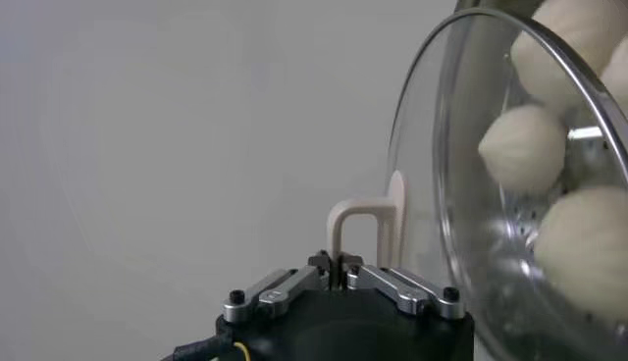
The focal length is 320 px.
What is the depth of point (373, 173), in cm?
53.6
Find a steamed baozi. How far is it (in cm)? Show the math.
Pixel: (522, 144)
Opposite edges: (501, 185), (550, 112)
Size in pixels = sqrt((550 - 501)^2 + (185 - 112)^2) = 88 px
Physical size: about 7.1 cm
Distance = focal length * physical size / size in pixels = 320 * 7.1 / 88 = 25.8 cm
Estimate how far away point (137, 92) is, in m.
0.585
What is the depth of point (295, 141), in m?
0.545
